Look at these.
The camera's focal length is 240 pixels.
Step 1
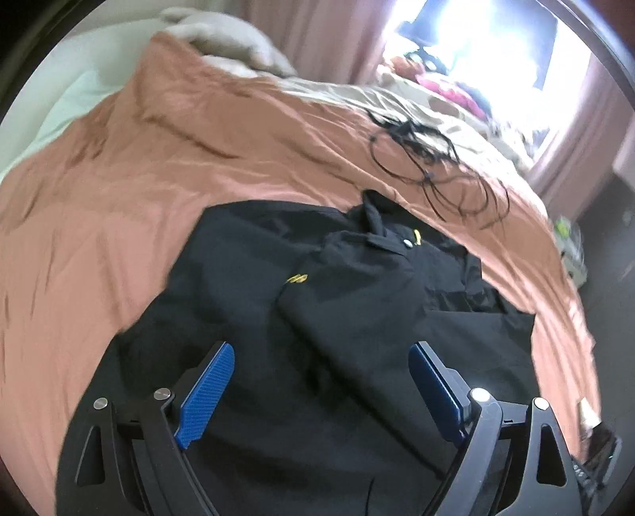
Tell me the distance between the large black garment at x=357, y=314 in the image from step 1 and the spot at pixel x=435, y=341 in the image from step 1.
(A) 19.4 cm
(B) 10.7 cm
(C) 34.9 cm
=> B
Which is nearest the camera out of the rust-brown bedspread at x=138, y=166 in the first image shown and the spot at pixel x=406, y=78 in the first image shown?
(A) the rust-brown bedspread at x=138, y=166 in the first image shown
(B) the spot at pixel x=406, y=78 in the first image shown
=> A
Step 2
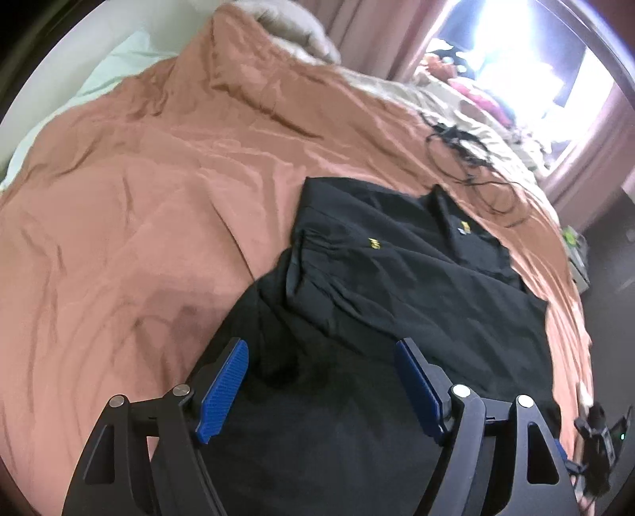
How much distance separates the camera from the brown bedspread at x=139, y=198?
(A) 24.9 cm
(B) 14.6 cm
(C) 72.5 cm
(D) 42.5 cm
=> A
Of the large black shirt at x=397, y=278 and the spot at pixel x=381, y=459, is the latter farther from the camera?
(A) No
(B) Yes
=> A
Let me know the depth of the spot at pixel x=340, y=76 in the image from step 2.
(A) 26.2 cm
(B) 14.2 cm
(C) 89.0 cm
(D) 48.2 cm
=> D
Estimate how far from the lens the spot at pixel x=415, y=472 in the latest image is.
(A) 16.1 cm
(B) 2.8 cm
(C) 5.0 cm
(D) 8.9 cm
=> A
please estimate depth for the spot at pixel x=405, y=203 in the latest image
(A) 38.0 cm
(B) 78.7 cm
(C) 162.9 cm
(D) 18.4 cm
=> A
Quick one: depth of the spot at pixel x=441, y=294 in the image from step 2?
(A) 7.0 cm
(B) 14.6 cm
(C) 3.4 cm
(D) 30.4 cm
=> D
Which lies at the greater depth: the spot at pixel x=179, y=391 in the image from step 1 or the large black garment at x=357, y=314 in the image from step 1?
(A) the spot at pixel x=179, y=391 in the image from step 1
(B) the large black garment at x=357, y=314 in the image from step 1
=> B
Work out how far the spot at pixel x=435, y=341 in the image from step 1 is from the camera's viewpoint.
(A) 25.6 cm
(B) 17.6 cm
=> A
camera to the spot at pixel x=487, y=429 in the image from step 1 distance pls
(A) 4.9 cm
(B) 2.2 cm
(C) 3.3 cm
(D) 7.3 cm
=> A
